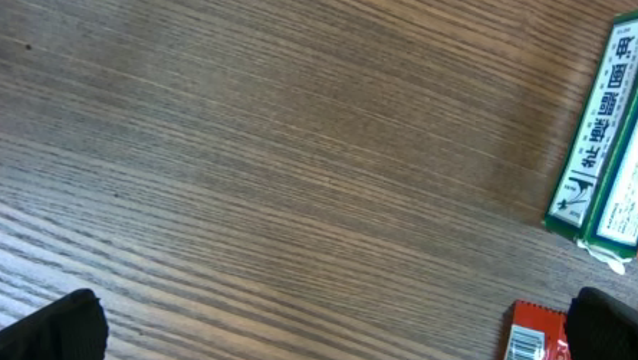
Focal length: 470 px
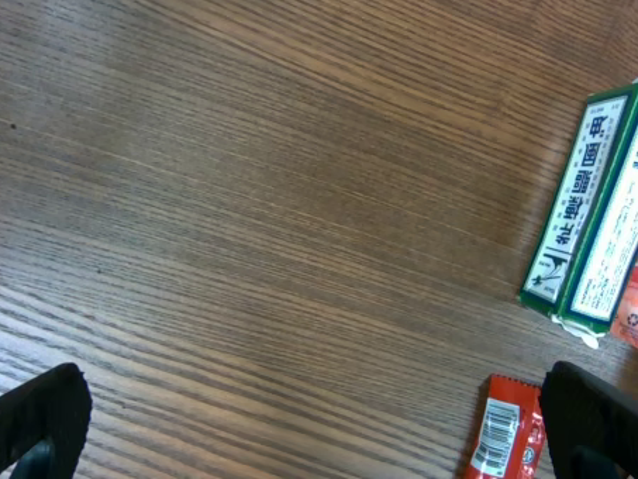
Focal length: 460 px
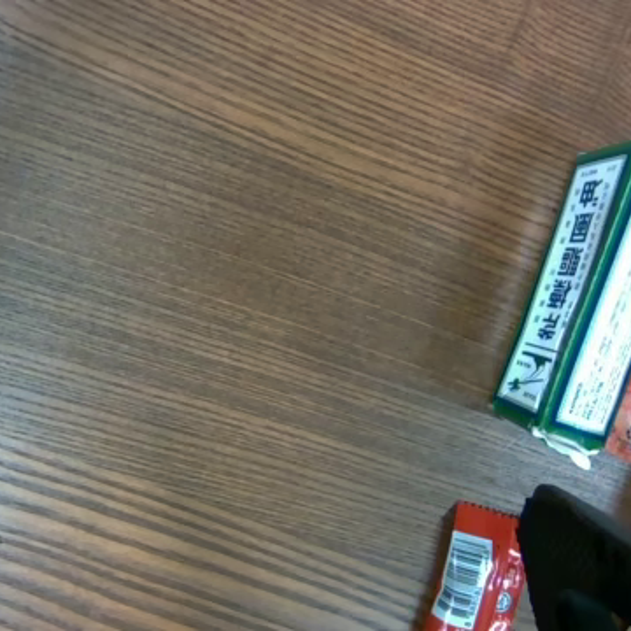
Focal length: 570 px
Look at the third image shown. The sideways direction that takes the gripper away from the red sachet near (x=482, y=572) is left.
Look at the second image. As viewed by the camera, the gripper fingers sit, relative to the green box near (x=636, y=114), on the left.
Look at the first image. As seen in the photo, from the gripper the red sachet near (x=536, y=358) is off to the right.
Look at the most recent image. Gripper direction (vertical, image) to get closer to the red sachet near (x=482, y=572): down.
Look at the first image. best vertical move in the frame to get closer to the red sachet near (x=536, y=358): down
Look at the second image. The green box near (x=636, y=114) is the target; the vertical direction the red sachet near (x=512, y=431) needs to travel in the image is up.
